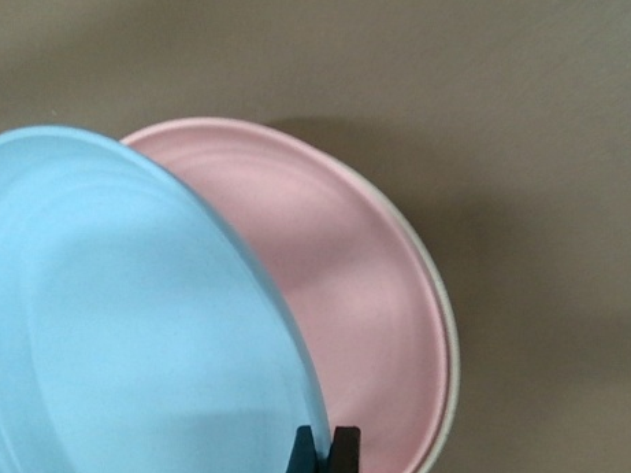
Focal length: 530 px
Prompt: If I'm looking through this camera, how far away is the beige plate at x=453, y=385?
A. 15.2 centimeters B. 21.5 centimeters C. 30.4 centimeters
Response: B

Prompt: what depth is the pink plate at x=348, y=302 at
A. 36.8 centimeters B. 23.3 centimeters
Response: B

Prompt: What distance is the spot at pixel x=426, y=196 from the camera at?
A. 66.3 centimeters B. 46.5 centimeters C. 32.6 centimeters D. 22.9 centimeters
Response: D

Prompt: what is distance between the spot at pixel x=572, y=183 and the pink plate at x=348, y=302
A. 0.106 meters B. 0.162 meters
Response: A

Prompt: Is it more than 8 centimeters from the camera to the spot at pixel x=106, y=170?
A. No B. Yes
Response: B

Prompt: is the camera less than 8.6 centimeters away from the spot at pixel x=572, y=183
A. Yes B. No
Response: B

